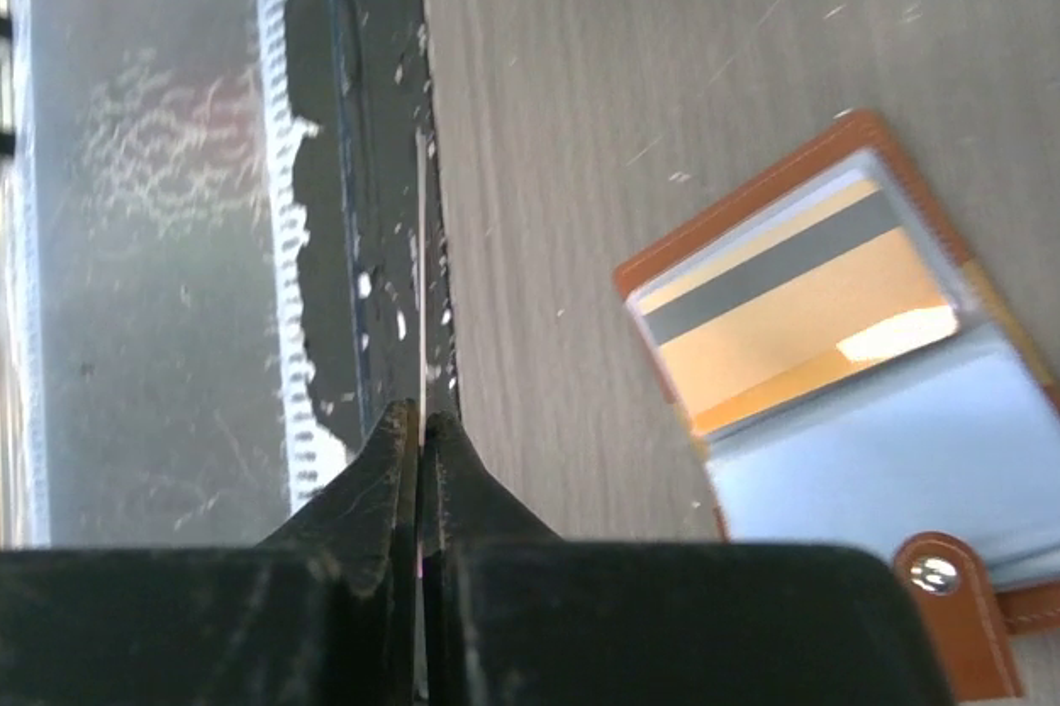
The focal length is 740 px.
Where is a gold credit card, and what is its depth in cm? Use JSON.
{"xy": [808, 299], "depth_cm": 23.5}
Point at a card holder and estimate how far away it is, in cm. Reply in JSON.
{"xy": [882, 421], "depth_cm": 21.7}
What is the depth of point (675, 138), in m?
0.277
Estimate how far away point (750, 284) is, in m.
0.247
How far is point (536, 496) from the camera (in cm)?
31.6
